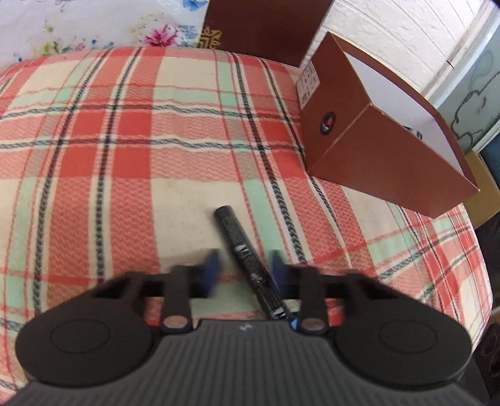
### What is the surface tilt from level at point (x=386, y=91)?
about 90°

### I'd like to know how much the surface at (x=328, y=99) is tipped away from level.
about 90°

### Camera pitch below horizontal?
about 54°

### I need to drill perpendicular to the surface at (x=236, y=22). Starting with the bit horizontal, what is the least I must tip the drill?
about 2°

